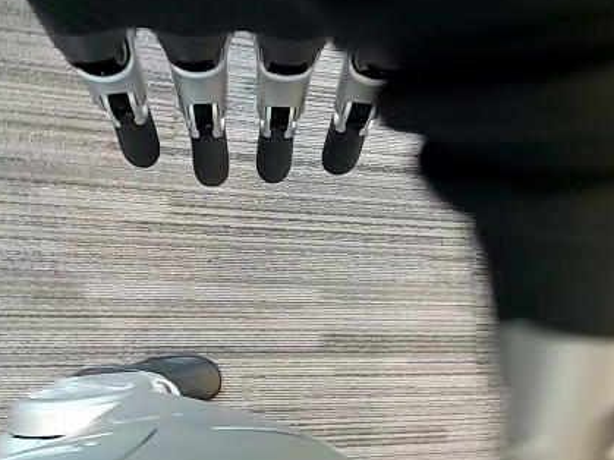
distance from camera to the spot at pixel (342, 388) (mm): 578
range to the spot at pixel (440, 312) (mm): 634
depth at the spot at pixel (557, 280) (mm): 76
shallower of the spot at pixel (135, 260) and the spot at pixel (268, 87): spot at pixel (268, 87)
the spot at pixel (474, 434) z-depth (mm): 610
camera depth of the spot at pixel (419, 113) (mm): 72
